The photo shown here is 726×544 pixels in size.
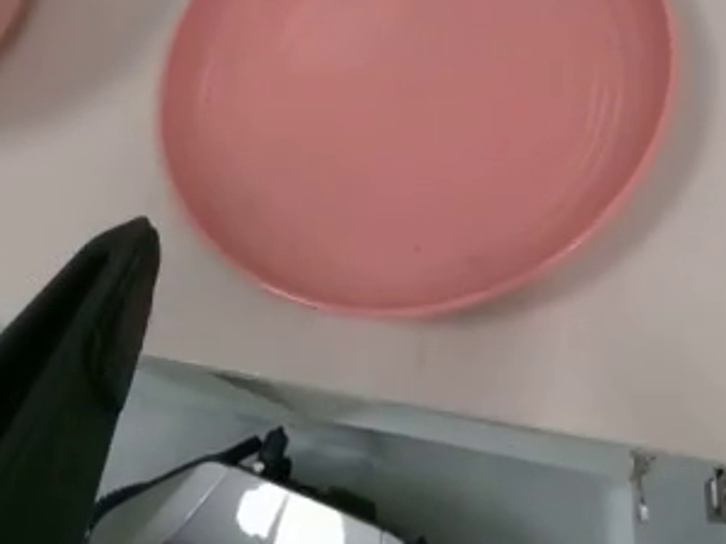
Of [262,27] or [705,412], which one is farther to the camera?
[262,27]

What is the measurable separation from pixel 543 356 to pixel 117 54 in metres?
0.201

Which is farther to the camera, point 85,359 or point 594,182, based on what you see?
point 594,182

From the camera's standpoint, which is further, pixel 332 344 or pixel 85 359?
pixel 332 344

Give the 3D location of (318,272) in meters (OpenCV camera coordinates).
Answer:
(-0.015, 0.000, 0.260)

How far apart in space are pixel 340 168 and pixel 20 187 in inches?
4.92

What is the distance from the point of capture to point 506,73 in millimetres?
268

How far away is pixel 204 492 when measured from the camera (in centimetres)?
83.3

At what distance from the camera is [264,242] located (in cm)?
26.7

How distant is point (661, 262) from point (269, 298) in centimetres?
12.6

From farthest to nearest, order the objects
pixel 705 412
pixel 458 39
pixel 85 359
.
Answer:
pixel 458 39, pixel 705 412, pixel 85 359

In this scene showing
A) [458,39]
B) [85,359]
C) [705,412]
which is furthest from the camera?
[458,39]

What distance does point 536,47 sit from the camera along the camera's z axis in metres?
0.265

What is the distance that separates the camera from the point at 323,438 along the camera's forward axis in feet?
3.405

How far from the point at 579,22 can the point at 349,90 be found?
0.082m

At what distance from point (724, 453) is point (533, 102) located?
0.125 m

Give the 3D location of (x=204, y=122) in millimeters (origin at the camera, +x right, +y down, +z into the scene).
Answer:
(-56, -53, 282)

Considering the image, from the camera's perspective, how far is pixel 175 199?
262 millimetres

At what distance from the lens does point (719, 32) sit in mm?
253

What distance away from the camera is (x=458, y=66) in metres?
0.274

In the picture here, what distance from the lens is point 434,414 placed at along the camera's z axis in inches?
9.76

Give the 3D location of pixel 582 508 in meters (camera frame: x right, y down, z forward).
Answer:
(0.258, 0.282, 0.925)

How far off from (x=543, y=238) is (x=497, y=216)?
1.9 centimetres
